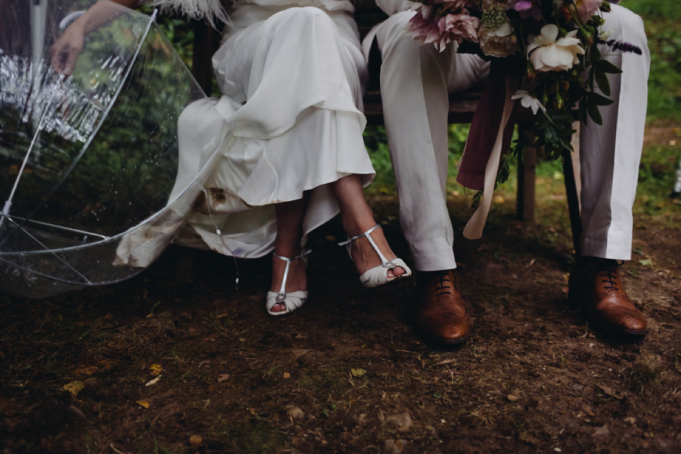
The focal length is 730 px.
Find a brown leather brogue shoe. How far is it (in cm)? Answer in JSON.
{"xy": [605, 297], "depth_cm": 129.7}
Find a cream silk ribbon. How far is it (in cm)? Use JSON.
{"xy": [491, 168], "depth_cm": 124.7}
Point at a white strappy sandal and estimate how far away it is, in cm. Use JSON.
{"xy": [380, 269], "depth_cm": 124.5}
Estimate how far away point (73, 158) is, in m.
1.163
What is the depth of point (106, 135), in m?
1.177
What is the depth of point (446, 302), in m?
1.290
